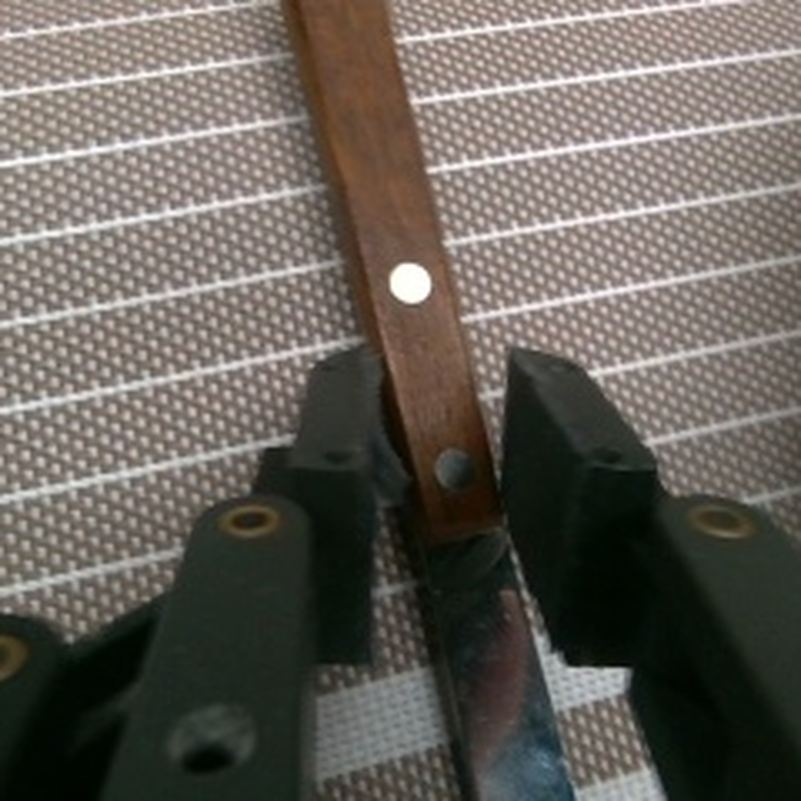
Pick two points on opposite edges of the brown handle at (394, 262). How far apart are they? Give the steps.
Actual size ≈ 1.2 cm
Opposite edges: (353, 273), (440, 251)
Size in the image = sqrt((440 - 353)^2 + (273 - 251)^2) = 90 px
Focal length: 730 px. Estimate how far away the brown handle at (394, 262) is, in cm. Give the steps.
Distance from the camera = focal length * actual size / size in the image = 730 * 1.2 / 90 = 9.7 cm
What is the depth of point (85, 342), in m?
0.110
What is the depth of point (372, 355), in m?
0.097
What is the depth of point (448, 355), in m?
0.096
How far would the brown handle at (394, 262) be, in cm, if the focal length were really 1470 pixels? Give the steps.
Distance from the camera = focal length * actual size / size in the image = 1470 * 1.2 / 90 = 19.6 cm
